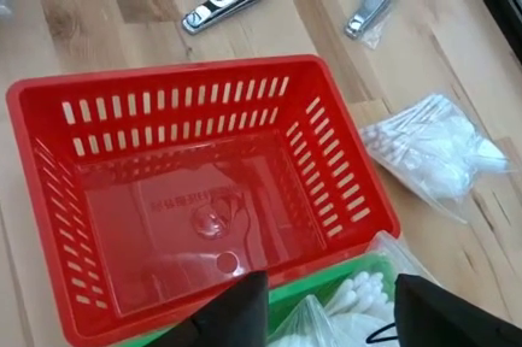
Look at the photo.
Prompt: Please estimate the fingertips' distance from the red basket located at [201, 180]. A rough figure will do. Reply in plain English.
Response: I estimate 144 millimetres.

